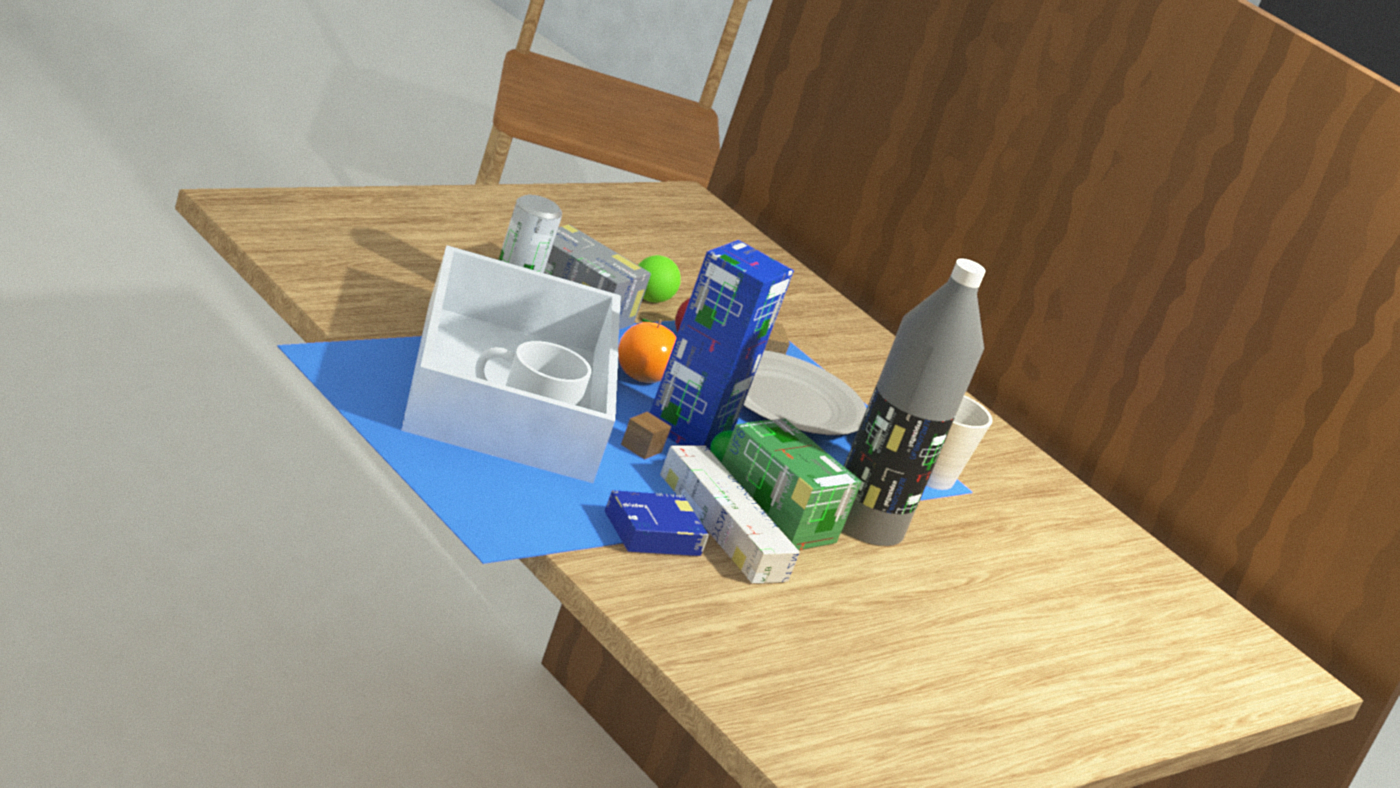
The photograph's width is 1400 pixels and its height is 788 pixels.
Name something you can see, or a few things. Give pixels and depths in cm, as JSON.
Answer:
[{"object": "bottle", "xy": [914, 407], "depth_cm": 235.1}]

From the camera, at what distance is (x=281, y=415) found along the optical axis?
156.78 inches

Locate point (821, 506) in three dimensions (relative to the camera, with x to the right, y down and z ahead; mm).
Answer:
(123, 114, 2343)

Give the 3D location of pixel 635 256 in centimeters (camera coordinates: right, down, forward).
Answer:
(-8.0, -17.1, 288.8)

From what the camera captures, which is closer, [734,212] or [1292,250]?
[1292,250]

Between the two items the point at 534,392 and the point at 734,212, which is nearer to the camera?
the point at 534,392

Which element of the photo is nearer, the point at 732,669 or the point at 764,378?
the point at 732,669

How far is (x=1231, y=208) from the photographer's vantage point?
2.591 metres

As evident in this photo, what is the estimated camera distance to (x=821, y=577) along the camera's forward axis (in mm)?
2330

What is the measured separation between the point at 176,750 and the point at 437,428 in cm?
101.8

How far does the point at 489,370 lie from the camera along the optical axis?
2.484 meters

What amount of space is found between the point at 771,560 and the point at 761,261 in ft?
1.117

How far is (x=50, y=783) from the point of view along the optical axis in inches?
117.34

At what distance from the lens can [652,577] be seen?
87.61 inches

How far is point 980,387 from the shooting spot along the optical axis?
288.0cm

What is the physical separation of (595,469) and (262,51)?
3334mm

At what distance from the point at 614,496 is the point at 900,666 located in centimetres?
32.5

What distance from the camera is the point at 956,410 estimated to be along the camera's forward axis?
2.376m
